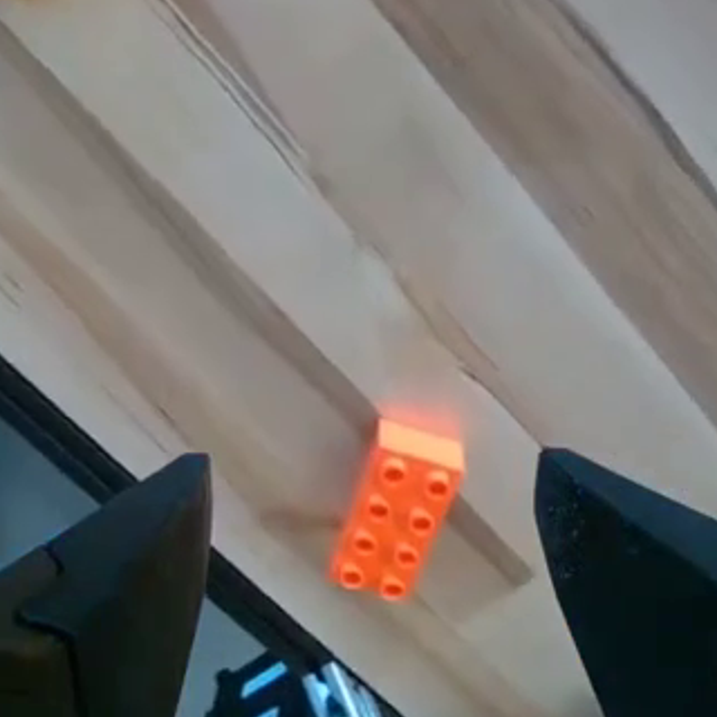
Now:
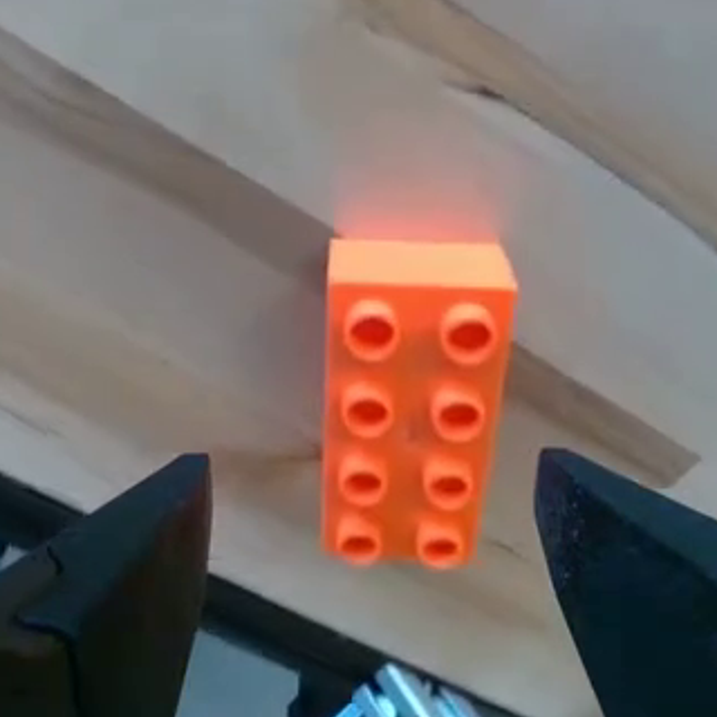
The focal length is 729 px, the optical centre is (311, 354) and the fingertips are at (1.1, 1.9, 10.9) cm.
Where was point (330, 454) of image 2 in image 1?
[352, 525]
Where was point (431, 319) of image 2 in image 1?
[421, 475]
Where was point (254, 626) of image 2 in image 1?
[260, 613]
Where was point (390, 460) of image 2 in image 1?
[381, 536]
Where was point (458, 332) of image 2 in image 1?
[432, 484]
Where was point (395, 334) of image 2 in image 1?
[403, 478]
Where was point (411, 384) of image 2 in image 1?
[402, 502]
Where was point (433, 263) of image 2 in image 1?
[429, 447]
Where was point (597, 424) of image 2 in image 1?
[486, 544]
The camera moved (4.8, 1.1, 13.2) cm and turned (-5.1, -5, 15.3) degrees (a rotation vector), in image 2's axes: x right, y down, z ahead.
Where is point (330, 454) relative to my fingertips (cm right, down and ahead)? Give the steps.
In image 1: (352, 525)
Lens distortion: small
With the camera's turn undone = (352, 525) rotated by (5.1, 5, -15.3) degrees = (450, 435)
Disparity in x = 450 − 330 = 120 px
Pixels from centre = 450 − 311 = 139 px
Depth = (focal length × move right − pixels from centre × move ahead) ÷ disparity = (729 × 4.8 − 139 × 13.2) ÷ 120 = (3499.2 − 1834.8) ÷ 120 = 1664.4 ÷ 120 = 13.9 cm
Right of the camera = (x − centre x) × depth ÷ focal length = (330 − 311) × 13.9 ÷ 729 = 0.4 cm
Down from the camera = (y − centre y) × depth ÷ focal length = (454 − 354) × 13.9 ÷ 729 = 1.9 cm
From the fingertips = (right, down, depth) − fingertips = (0.4, 1.9, 13.9) − (1.1, 1.9, 10.9) = (-0.7, 0.0, 3.0) cm
Between the fingers? no
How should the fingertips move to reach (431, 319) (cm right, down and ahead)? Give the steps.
In image 1: (421, 475)
Lens distortion: small
With the camera's turn undone = (421, 475) rotated by (5.1, 5, -15.3) degrees = (505, 369)
Disparity in x = 505 − 431 = 74 px
Pixels from centre = 505 − 311 = 194 px
Depth = (focal length × move right − pixels from centre × move ahead) ÷ disparity = (729 × 4.8 − 194 × 13.2) ÷ 74 = (3499.2 − 2560.8) ÷ 74 = 938.4 ÷ 74 = 12.7 cm
Right of the camera = (x − centre x) × depth ÷ focal length = (431 − 311) × 12.7 ÷ 729 = 2.1 cm
Down from the camera = (y − centre y) × depth ÷ focal length = (319 − 354) × 12.7 ÷ 729 = -0.6 cm
From the fingertips = (right, down, depth) − fingertips = (2.1, -0.6, 12.7) − (1.1, 1.9, 10.9) = (1.0, -2.5, 1.8) cm
Between the fingers? no
